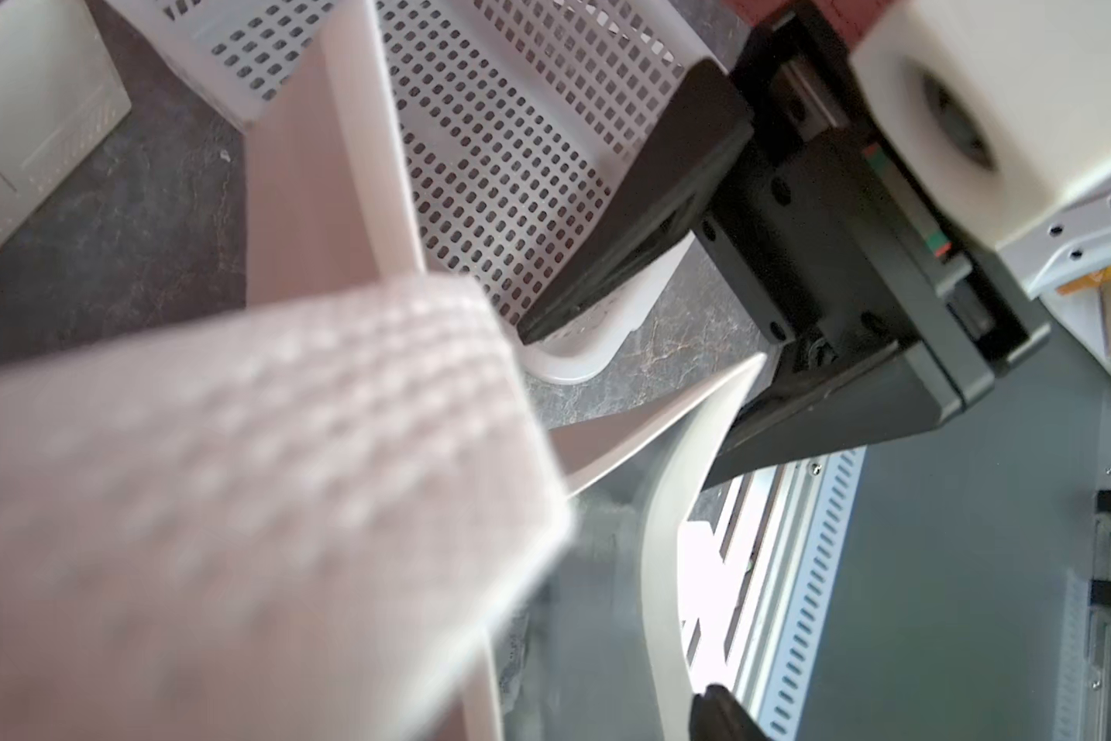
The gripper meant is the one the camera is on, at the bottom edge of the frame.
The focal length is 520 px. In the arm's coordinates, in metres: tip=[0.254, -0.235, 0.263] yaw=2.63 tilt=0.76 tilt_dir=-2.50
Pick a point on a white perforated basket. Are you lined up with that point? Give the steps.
White perforated basket: pixel (541, 49)
Going straight down, the gripper lands at: (396, 588)
Offset right in the image ~ 0.082 m
Offset up in the image ~ 0.367 m
Image right, in the arm's axes = (cos(yaw), sin(yaw)) = (cos(2.63), sin(2.63)) = (-0.872, 0.490)
Image up, in the arm's axes = (-sin(yaw), cos(yaw)) = (-0.490, -0.872)
Move = offset right * image right + offset up * image up = 0.082 * (-0.872, 0.490) + 0.367 * (-0.490, -0.872) = (-0.251, -0.280) m
New position = tip + move = (0.254, -0.235) + (-0.251, -0.280) = (0.003, -0.515) m
Distance to move = sqrt((-0.251)**2 + (-0.280)**2) = 0.376 m
Lined up (within 0.02 m)? 0.376 >= 0.02, so no
